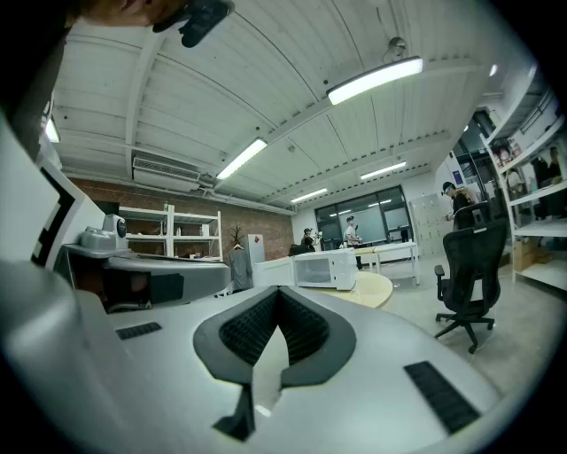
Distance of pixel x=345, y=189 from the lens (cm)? 471.7
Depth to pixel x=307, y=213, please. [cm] 544.2
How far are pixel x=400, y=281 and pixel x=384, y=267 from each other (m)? 1.456
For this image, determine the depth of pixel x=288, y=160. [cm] 281.1
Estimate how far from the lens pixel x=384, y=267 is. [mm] 3449
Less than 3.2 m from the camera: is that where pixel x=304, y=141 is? yep
